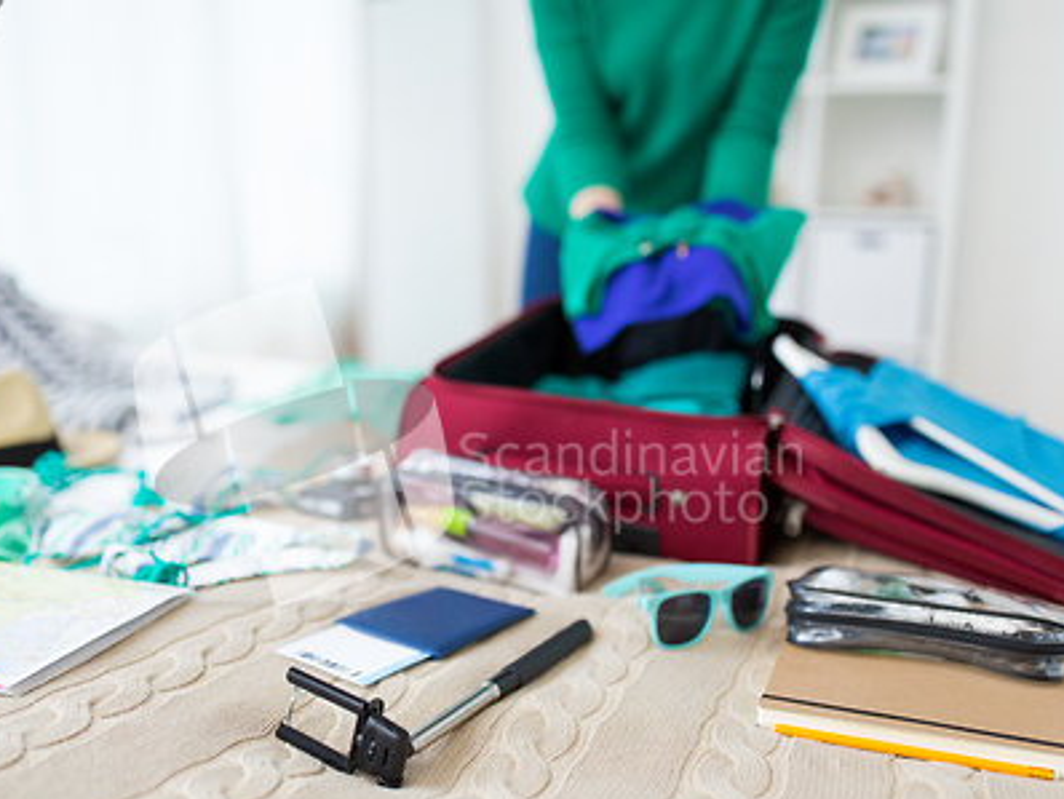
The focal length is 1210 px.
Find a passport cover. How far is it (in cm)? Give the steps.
Position in the image: (437, 621)
Edge pixels: (343, 623), (533, 613)
Apparent size = √((533 - 343)² + (623 - 613)²) = 190 px
True size ≈ 14.9 cm
Depth = focal length · true size / apparent size = 1210 · 14.9 / 190 = 94.9 cm
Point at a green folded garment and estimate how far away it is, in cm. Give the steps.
Position in the image: (669, 231)
Edge pixels: (562, 257), (792, 247)
Apparent size = √((792 - 562)² + (257 - 247)²) = 230 px
True size ≈ 27.3 cm
Depth = focal length · true size / apparent size = 1210 · 27.3 / 230 = 143.6 cm
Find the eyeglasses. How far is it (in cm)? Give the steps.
Position in the image: (696, 599)
Edge pixels: (605, 594), (768, 597)
Apparent size = √((768 - 605)² + (597 - 594)²) = 163 px
True size ≈ 12.7 cm
Depth = focal length · true size / apparent size = 1210 · 12.7 / 163 = 94.3 cm
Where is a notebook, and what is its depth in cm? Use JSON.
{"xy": [931, 712], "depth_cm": 80.5}
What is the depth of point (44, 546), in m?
1.081
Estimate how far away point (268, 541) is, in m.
1.083
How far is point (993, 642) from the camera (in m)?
0.847
